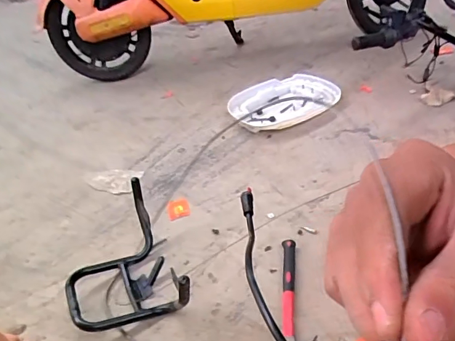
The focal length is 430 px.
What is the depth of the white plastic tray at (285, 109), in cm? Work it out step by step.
Opposite edges: (236, 119), (333, 83)
Actual span ≈ 34.1 cm
Span in pixels = √((333 - 236)² + (119 - 83)²) = 103 px
Depth = focal length · actual span / span in pixels = 430 · 34.1 / 103 = 142.4 cm
